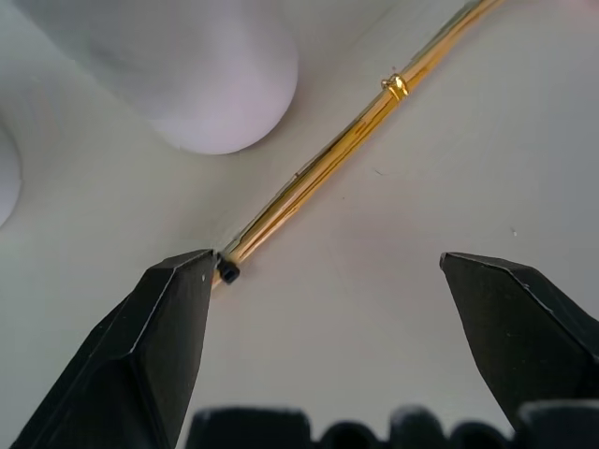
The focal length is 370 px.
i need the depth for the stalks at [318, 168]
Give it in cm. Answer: 17.2 cm.
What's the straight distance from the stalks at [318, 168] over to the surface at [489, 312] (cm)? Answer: 10.6 cm.
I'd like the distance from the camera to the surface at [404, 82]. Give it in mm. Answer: 173 mm.
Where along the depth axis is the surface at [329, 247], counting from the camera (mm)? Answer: 167 mm.
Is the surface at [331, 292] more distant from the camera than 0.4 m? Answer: Nope.
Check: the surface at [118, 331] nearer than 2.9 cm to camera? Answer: Nope.
